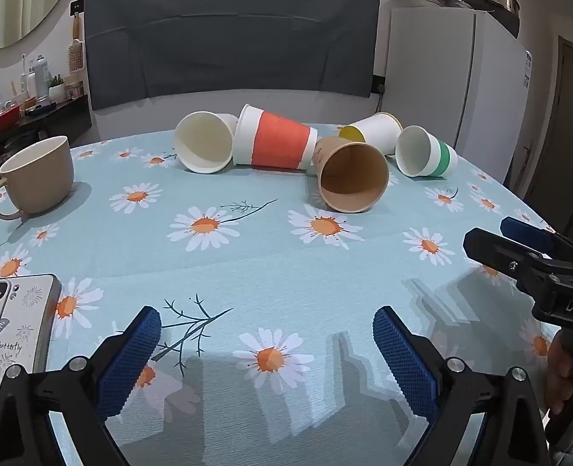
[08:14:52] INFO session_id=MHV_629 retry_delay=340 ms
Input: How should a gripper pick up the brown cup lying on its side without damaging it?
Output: Grip it lightly around its sides so that it isn't crushed.
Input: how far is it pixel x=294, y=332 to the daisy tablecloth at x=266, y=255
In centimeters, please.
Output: They're about 6.7cm apart.
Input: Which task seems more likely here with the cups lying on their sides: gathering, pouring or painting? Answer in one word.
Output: Gathering
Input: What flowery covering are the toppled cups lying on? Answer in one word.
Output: Tablecloth
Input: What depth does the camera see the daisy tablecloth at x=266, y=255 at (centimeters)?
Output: I'd estimate 19.6cm.
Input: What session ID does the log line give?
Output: MHV_629
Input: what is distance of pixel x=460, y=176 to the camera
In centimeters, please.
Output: Roughly 40.1cm from the viewpoint.
